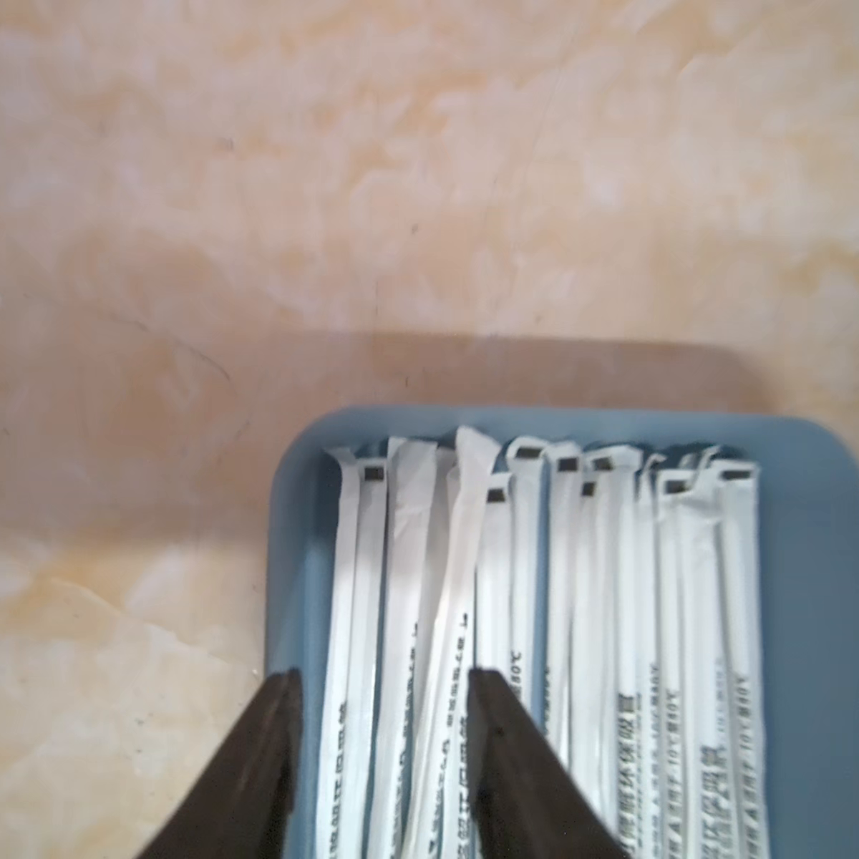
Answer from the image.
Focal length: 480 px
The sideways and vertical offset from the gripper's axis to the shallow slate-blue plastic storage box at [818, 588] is 14.6 cm right and 2.9 cm down.
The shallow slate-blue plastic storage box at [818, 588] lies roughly 16.0 cm from the fingertips.
